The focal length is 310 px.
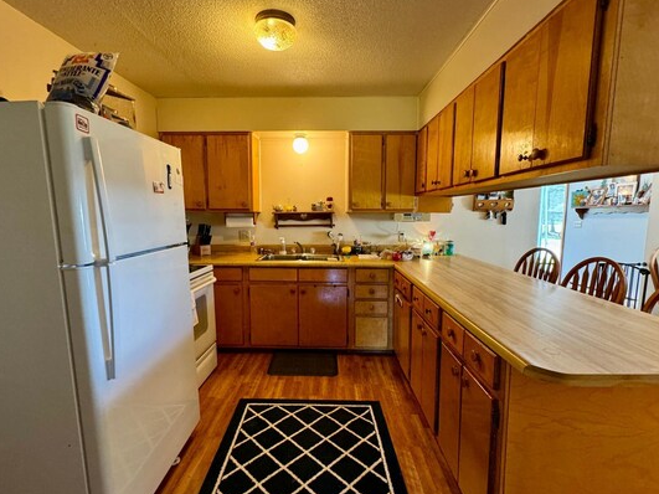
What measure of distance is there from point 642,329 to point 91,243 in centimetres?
215

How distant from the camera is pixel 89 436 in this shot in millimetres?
1099

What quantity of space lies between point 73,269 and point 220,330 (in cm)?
209

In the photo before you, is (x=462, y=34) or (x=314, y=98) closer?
(x=462, y=34)

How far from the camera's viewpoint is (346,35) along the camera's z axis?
2.11m

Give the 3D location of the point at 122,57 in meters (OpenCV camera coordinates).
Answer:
(-1.63, -1.48, 2.38)

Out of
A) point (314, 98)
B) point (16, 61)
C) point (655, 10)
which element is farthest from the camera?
point (314, 98)

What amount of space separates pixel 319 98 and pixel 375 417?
9.74 feet

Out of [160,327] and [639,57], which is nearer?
[639,57]

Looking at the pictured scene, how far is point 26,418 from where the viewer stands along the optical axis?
42.9 inches

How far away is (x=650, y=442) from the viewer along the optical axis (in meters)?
1.04

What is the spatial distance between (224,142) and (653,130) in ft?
10.1

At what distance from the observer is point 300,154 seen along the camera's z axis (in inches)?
136

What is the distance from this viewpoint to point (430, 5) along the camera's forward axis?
5.96ft

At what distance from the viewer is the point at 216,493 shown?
1.50 metres

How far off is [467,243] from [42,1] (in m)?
3.86

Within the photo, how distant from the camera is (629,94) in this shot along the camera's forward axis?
3.50ft

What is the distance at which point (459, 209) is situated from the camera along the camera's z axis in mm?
3369

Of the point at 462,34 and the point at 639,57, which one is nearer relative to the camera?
the point at 639,57

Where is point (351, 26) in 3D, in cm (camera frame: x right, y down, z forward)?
(14, -142, 201)

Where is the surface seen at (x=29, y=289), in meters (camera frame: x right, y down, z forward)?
(-1.04, 0.15, 1.04)

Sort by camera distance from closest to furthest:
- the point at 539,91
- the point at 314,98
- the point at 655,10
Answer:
the point at 655,10 < the point at 539,91 < the point at 314,98

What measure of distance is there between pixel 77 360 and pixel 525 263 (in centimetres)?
320
